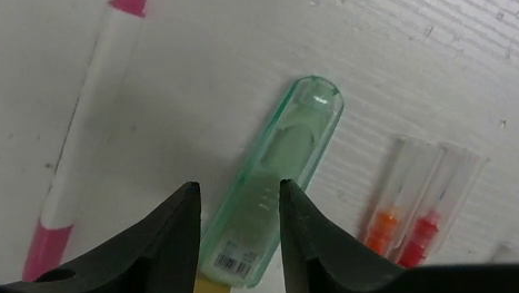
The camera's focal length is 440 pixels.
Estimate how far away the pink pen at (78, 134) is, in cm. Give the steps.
True size ≈ 1.2 cm
Edges: (67, 131), (100, 142)
Size in pixels = sqrt((100 - 67)^2 + (142 - 131)^2) = 35 px
Depth = focal length * true size / size in pixels = 440 * 1.2 / 35 = 15.1 cm
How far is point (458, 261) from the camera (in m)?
0.175
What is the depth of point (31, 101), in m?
0.163
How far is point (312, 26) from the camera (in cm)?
15.5
